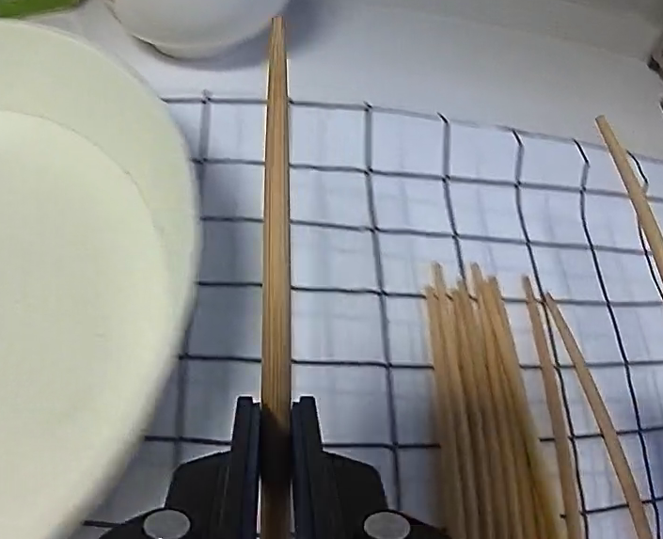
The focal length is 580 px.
### Depth estimate for the surface at (168, 126), please. Use cm. Say it as you would aloud.
twenty-one centimetres

### How far away from the viewer does the wooden chopstick at (276, 222) sit? Use cm. Say it as you would aloud.
fifteen centimetres

### How far does the camera sit from the surface at (335, 11)? Use cm. Say it as you would aloud.
forty-three centimetres

### How much depth separates the surface at (81, 359) from the surface at (379, 186)? Use cm. Say it as you would aloud.
eleven centimetres

### I'd like the distance from the camera to the surface at (655, 457). Use cm. Say it as you would aloud.
twenty-six centimetres

